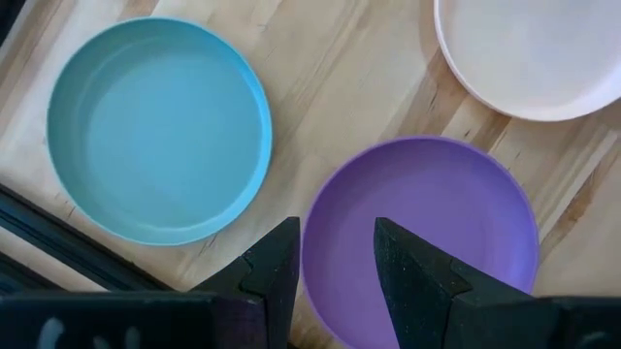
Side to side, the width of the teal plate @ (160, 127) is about 186 millimetres.
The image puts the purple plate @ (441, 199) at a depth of 276 millimetres.
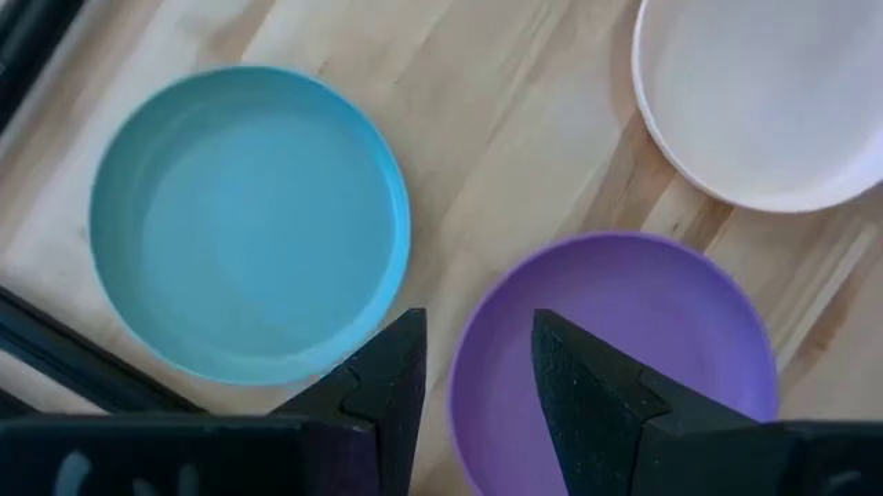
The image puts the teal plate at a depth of 274 millimetres.
